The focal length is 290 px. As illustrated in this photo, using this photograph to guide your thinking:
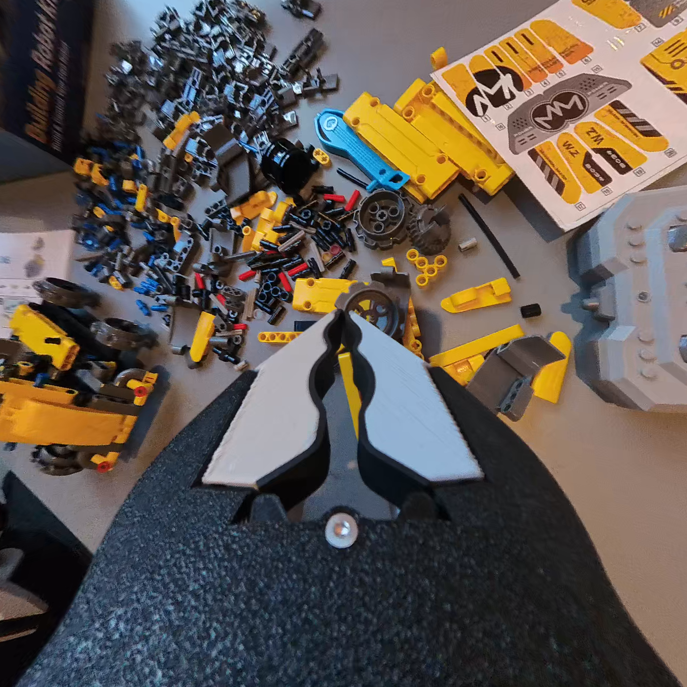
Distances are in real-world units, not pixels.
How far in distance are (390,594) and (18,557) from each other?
0.425 metres

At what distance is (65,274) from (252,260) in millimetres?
215

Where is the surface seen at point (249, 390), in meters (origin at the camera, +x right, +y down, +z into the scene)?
(-0.029, 0.014, 0.088)

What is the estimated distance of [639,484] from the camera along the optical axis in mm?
153

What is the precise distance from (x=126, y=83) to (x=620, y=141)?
40.2 cm

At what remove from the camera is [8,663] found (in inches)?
11.92

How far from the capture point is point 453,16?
7.96 inches

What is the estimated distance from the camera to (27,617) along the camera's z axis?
25.2cm

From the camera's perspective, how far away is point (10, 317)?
0.300 m

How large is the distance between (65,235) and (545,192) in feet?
1.348

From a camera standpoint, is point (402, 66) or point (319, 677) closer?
point (319, 677)

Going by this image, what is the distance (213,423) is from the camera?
7.7 centimetres

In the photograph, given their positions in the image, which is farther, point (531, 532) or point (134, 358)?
point (134, 358)

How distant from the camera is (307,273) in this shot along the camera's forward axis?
8.41 inches

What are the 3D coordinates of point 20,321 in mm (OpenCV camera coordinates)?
(-266, -18, 240)

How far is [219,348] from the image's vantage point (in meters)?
0.226

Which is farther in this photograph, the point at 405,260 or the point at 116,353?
the point at 116,353

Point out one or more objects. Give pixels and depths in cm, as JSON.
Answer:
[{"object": "table", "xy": [612, 489], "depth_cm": 15.6}, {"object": "dark grey toothed wheel", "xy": [375, 306], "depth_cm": 15.6}]
